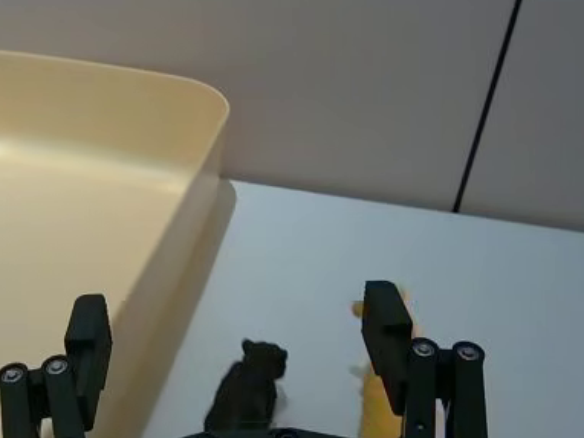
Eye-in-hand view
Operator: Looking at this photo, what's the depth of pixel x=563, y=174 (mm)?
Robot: 427 mm.
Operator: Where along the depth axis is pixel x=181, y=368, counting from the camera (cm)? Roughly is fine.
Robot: 32 cm.
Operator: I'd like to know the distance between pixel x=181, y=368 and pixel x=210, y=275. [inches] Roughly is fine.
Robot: 3 in.
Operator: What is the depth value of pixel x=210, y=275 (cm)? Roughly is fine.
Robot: 37 cm.
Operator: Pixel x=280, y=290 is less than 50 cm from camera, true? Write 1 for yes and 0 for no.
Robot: 1
